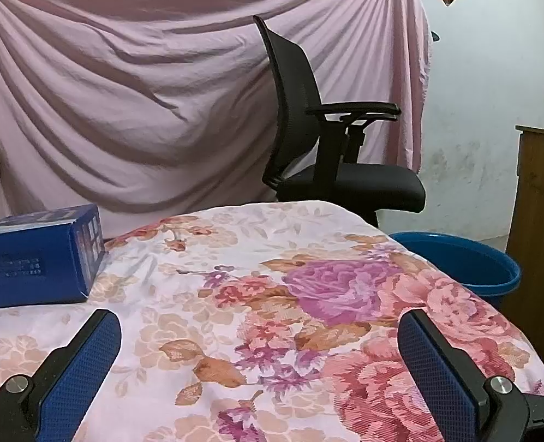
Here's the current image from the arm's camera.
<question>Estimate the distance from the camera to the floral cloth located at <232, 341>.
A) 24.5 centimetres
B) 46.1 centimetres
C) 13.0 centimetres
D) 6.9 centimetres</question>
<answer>A</answer>
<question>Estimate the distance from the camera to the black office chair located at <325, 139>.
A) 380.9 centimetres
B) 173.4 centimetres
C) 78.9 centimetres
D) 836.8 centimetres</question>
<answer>C</answer>
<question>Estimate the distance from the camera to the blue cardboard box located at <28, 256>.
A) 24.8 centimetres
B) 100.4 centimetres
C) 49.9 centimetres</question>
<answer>A</answer>
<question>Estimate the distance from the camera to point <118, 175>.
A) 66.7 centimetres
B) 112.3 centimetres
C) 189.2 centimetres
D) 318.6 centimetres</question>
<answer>B</answer>
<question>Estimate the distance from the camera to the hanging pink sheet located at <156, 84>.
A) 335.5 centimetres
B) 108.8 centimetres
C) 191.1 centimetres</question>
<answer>B</answer>
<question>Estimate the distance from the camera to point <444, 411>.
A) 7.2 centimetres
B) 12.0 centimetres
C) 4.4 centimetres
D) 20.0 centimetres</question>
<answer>A</answer>
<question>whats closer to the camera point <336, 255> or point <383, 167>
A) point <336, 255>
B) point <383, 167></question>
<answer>A</answer>
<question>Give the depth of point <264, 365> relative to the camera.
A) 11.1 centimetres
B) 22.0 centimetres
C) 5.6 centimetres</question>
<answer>B</answer>
